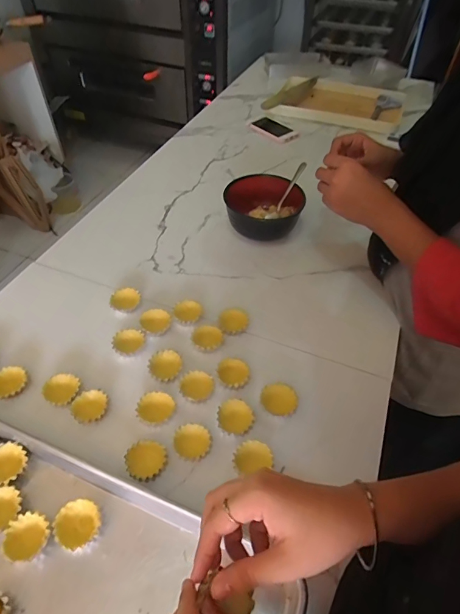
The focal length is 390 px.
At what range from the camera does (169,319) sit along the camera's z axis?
1.852 ft

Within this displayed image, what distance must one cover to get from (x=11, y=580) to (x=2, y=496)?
0.078 m

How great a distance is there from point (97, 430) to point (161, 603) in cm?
19.6

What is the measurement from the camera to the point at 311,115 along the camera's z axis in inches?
39.37

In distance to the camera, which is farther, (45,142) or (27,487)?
(45,142)

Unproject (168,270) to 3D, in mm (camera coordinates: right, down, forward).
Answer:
(-104, -62, 657)

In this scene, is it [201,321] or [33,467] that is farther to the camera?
[201,321]

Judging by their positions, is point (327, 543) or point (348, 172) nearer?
point (327, 543)

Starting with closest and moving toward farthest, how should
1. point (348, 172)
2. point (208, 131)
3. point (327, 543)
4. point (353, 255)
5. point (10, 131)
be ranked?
point (327, 543), point (348, 172), point (353, 255), point (208, 131), point (10, 131)

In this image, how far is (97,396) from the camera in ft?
1.588

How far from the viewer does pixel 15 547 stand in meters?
0.377

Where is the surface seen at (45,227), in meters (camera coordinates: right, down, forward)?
(-0.949, -0.411, 1.987)

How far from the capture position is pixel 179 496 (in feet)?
1.412

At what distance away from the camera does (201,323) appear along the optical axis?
0.573 metres

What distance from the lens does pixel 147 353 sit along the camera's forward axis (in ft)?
1.795

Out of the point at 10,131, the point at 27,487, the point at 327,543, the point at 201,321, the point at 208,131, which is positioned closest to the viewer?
the point at 327,543

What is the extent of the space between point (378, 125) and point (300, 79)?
1.446 ft

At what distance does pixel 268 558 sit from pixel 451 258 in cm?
37.2

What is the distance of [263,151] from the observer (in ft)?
3.117

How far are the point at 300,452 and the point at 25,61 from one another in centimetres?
207.9

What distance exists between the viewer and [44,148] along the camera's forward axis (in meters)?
2.121

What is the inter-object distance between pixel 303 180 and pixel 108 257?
1.206ft

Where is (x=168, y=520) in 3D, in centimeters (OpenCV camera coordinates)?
(-6.4, 22.2, 40.4)
